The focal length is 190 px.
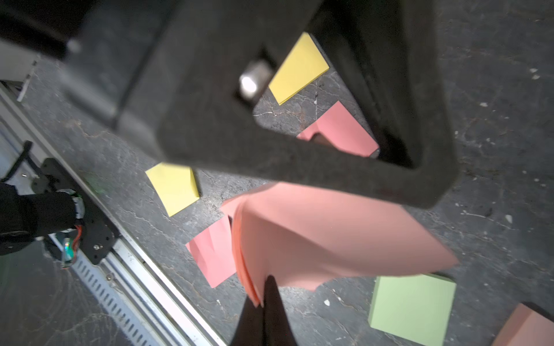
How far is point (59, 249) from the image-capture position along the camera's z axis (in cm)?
34.1

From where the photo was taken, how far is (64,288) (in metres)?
0.352

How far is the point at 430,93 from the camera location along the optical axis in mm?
48

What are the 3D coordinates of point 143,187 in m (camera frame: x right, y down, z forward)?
(-0.202, 0.021, 0.318)

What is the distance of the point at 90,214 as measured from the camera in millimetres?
331

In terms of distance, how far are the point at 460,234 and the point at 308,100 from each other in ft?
0.782

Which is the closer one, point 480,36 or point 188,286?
point 480,36

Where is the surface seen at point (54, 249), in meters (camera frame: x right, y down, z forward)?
(-0.378, 0.127, 0.345)

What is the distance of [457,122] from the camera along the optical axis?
0.228 m

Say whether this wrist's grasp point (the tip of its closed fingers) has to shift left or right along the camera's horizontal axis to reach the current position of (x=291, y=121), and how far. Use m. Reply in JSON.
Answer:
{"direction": "right", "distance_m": 0.033}

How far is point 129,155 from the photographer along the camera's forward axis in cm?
32.2

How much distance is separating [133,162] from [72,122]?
0.145 metres

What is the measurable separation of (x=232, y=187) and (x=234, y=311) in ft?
0.567

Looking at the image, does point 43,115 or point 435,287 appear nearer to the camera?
point 435,287

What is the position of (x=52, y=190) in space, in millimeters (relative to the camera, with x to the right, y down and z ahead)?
(-375, 27, 340)

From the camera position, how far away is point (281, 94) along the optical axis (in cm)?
26.4

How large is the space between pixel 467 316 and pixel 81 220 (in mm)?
572

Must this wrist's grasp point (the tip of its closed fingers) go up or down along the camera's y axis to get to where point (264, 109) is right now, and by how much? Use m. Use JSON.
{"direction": "up", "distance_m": 0.135}

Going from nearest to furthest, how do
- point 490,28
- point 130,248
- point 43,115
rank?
point 490,28, point 130,248, point 43,115

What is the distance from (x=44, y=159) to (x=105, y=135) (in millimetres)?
131

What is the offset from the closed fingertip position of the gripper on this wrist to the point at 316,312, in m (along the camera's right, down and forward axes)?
(0.068, 0.127, 0.170)

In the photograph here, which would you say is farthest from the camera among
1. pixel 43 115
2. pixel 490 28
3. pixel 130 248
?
pixel 43 115

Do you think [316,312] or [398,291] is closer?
[398,291]

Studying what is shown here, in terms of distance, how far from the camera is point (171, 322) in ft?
1.017

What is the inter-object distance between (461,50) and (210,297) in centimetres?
44.6

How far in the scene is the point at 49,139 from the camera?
358mm

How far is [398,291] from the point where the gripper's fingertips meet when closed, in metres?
0.231
